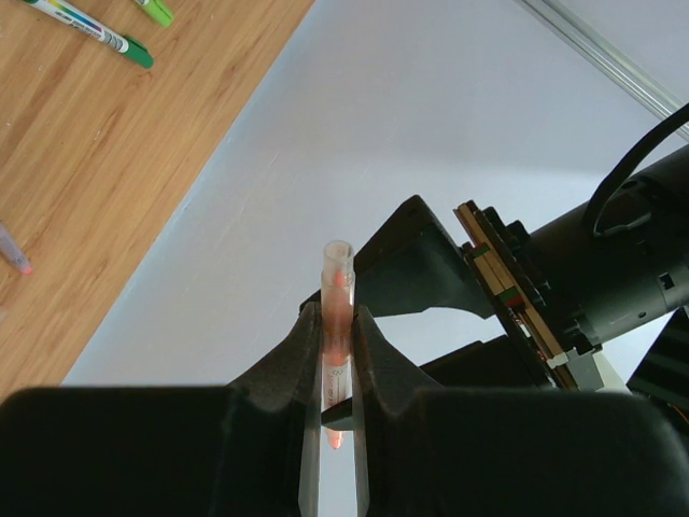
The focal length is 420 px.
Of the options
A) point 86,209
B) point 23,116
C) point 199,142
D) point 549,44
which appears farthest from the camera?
point 549,44

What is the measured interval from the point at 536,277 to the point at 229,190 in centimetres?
63.9

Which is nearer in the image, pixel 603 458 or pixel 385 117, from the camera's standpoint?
pixel 603 458

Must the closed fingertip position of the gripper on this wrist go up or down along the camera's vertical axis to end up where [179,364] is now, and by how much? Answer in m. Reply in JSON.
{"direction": "down", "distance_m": 0.173}

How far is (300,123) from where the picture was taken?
2.423 ft

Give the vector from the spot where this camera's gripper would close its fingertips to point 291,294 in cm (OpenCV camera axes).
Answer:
(-8.4, 5.0, 60.6)

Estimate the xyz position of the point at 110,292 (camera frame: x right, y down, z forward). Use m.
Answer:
(-0.358, 0.057, 0.644)

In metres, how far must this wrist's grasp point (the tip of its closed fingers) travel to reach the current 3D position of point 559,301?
0.09

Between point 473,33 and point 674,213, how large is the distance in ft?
2.41

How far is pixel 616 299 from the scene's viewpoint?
0.531ft

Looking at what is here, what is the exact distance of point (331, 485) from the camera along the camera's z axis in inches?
29.64

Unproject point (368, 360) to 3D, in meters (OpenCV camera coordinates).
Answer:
(0.006, 0.023, 0.092)

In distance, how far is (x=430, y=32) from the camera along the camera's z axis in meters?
0.76

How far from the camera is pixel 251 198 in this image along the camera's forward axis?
73.6cm

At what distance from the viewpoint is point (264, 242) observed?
0.74 metres

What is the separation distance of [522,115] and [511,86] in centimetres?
5.8

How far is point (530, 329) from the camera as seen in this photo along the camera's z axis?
150mm

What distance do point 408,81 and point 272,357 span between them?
0.76 metres

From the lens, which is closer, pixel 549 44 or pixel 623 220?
pixel 623 220

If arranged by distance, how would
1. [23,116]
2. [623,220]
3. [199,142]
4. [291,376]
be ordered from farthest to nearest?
[199,142], [23,116], [623,220], [291,376]

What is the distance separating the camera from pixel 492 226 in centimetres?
17.5

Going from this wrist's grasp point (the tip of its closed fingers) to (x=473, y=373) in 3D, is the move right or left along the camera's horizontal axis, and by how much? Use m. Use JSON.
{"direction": "right", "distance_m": 0.051}

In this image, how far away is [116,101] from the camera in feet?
1.13

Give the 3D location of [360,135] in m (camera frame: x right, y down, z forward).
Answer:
(0.033, -0.217, 0.753)

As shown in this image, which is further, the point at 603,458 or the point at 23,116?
the point at 23,116

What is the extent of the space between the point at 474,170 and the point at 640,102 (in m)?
0.36

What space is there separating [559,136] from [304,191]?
49.7 centimetres
